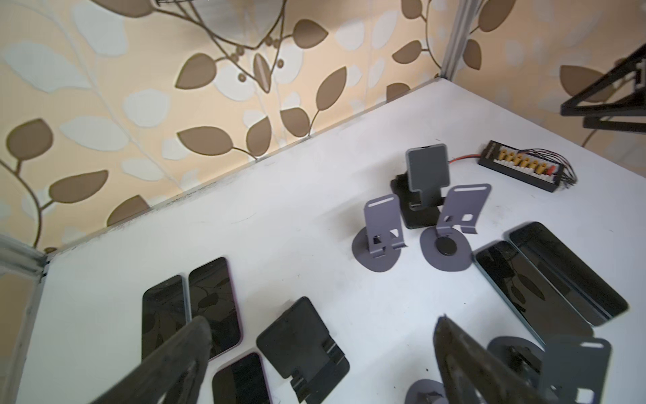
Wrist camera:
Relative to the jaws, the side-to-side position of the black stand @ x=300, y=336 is 2.5 cm left.
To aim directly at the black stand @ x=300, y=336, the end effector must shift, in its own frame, down.
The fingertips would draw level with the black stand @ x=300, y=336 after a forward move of 10.1 cm.
